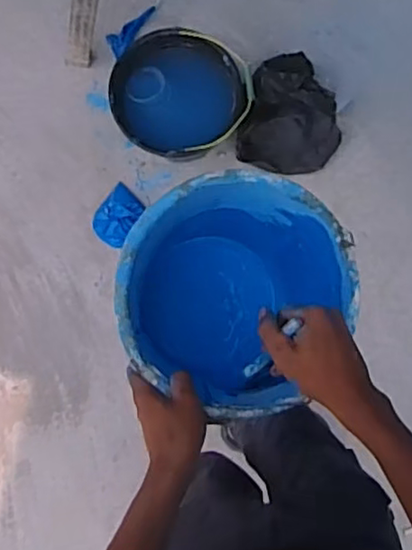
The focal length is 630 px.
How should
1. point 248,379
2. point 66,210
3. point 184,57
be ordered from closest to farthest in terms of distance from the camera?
point 248,379 < point 184,57 < point 66,210

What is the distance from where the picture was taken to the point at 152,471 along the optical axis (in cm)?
55.8

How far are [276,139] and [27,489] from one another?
1000 millimetres

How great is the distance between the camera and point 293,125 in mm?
1450

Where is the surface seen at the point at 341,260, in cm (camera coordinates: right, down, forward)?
(14.6, -1.6, 68.0)

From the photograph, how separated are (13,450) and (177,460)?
41.63 inches

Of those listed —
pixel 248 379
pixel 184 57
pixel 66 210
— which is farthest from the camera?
pixel 66 210

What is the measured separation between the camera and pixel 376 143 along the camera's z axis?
1.529m

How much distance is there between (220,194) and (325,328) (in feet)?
0.610

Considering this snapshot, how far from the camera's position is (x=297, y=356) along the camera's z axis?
56.8 cm

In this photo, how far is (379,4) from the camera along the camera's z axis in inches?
61.36

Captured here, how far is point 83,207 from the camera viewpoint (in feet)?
5.088

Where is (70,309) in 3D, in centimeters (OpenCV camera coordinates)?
(-32.1, 8.2, 152.6)

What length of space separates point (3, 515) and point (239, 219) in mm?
1083

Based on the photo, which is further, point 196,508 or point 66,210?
point 66,210

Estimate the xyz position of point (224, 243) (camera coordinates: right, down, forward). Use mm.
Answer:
(22, -38, 779)

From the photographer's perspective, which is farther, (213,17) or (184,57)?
(213,17)

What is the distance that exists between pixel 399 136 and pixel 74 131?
2.567 feet

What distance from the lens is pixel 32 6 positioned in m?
1.559

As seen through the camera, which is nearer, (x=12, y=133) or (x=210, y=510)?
(x=210, y=510)

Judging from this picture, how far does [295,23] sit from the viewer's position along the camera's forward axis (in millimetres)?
1575

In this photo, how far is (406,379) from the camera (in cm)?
147.4

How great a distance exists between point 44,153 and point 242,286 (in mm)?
894
